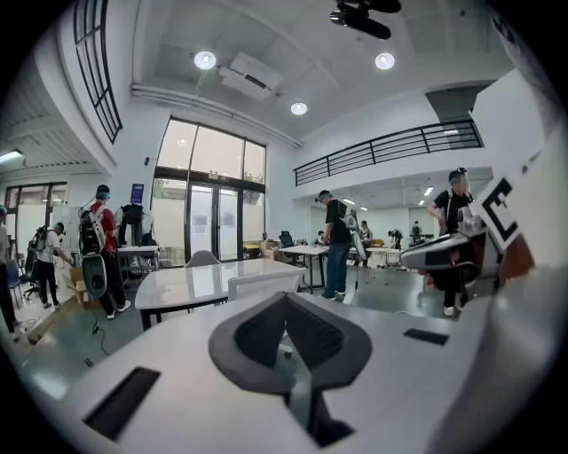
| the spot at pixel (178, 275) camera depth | 0.8 m |
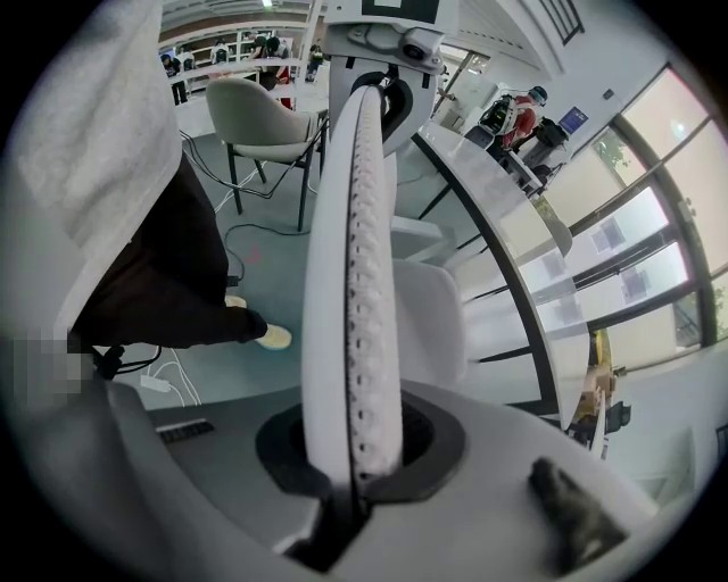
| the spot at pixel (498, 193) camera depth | 0.4 m |
